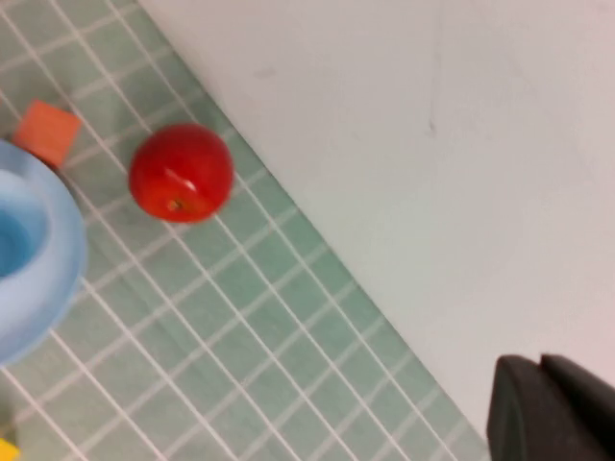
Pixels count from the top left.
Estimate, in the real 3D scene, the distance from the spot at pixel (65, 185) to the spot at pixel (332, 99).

21.9 cm

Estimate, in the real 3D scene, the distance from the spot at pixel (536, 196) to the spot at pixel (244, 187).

26.6 cm

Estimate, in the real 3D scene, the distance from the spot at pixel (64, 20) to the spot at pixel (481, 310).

41.4 cm

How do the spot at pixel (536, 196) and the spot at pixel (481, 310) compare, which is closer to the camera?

The spot at pixel (536, 196)

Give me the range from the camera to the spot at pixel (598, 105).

29.3 cm

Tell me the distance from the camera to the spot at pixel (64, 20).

48.5 cm

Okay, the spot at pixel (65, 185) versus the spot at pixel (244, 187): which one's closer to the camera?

The spot at pixel (65, 185)

